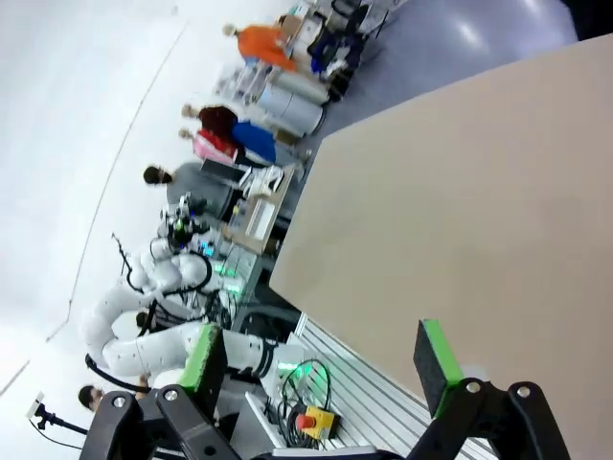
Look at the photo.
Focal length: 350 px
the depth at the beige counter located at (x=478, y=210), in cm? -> around 49.9 centimetres
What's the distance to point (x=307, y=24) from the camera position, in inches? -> around 143.7 inches
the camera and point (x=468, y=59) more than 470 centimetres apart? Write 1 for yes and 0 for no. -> 0
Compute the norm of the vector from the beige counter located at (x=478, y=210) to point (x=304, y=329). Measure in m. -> around 0.835 metres
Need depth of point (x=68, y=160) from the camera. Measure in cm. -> around 362.2 centimetres
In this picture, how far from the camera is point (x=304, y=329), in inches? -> around 47.0 inches
